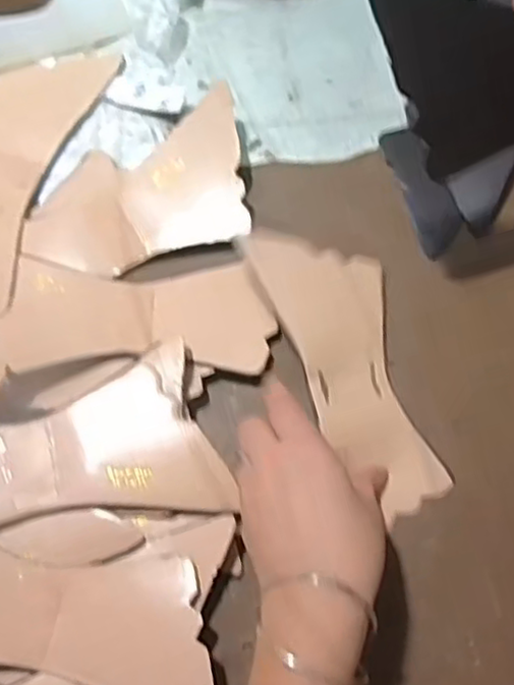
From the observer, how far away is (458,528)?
0.407 metres

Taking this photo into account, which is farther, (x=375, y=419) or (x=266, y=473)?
(x=375, y=419)

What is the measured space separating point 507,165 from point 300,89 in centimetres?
16.9

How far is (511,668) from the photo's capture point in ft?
1.217

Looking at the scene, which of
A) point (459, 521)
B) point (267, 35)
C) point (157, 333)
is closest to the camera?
point (459, 521)

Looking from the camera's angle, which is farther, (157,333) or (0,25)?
(0,25)

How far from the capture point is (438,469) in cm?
42.5

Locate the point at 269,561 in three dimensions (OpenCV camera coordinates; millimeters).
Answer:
(6, 110, 334)

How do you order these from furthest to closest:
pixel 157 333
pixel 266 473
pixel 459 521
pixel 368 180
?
1. pixel 368 180
2. pixel 157 333
3. pixel 459 521
4. pixel 266 473

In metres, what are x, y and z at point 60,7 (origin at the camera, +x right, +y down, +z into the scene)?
(-0.144, -0.245, 0.584)

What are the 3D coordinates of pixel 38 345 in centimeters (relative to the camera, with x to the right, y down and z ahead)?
(-13.6, 0.5, 45.3)

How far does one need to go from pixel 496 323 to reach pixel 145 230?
0.815 ft

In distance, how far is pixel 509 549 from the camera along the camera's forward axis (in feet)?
1.309

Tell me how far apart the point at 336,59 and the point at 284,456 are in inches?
13.81

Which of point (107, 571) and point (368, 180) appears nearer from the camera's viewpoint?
point (107, 571)

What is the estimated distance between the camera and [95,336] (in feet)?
1.524

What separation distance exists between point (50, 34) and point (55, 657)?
0.456m

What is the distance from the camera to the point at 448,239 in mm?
498

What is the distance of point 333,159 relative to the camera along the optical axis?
52.8cm

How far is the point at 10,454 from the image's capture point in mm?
418

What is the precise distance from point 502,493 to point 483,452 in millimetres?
29

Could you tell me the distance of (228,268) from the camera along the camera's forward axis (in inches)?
19.16

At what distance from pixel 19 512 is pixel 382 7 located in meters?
0.337
